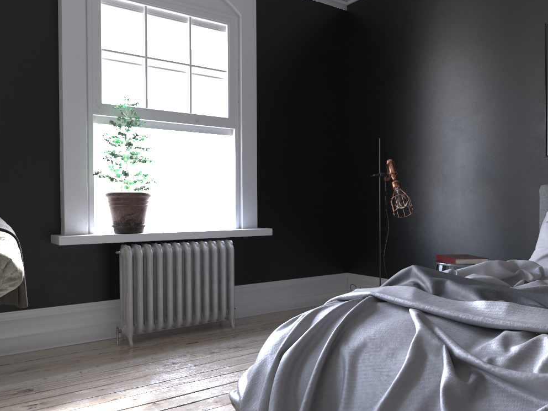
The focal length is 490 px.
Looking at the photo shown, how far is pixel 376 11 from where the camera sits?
18.1 feet

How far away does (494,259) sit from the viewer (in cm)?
437

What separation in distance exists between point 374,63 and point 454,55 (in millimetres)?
1033

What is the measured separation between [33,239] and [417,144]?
369cm

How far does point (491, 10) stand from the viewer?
440 centimetres

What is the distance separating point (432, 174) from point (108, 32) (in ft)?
10.8

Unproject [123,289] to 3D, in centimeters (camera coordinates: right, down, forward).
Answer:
(-124, 70, 402)

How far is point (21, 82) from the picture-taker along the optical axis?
384cm

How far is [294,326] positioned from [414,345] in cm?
66

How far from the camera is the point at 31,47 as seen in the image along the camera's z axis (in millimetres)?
3888

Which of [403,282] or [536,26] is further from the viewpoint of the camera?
[536,26]

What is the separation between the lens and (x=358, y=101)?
18.8 feet

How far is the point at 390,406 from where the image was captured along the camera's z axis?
1713 millimetres

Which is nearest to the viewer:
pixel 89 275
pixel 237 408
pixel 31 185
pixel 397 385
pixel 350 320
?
pixel 397 385

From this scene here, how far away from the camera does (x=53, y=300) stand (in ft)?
13.0

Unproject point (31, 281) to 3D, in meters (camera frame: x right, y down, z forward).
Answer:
(-1.92, 0.60, 3.87)

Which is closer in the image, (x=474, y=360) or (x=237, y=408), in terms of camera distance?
(x=474, y=360)

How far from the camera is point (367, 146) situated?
5.62 meters

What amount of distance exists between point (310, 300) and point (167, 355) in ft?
7.08

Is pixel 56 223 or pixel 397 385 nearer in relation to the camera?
pixel 397 385

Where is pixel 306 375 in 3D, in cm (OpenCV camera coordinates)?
(14, 72, 205)

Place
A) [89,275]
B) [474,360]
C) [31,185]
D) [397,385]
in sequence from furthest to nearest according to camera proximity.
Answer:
[89,275], [31,185], [397,385], [474,360]

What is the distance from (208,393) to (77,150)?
222cm
